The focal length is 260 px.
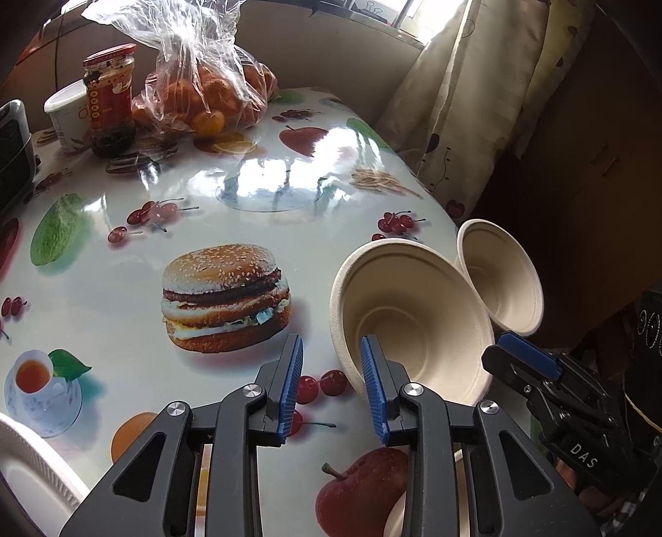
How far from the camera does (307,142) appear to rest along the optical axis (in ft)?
0.995

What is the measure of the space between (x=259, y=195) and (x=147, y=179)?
12.2cm

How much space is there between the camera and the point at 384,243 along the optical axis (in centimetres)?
16.9

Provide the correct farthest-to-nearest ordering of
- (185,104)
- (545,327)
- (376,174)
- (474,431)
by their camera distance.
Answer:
(545,327) → (376,174) → (185,104) → (474,431)

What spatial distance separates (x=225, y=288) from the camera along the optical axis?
0.553 feet

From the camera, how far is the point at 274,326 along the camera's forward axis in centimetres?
16.7

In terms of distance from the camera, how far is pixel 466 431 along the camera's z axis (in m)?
0.061

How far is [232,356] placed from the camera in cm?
14.7

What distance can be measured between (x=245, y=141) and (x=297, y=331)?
9.51 inches

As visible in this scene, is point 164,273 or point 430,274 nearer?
point 164,273

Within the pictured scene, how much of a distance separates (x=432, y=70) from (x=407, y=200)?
0.428 m

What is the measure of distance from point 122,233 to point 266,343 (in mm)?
153

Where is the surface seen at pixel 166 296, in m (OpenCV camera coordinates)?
(-0.112, 0.013, 0.150)

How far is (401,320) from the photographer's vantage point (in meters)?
0.196

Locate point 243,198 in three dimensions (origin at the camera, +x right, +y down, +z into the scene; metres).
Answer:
(-0.079, -0.073, 0.217)

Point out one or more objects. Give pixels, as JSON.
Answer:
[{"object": "white plate", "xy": [29, 475]}]

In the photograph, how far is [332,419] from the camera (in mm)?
147

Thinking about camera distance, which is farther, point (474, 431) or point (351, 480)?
point (351, 480)
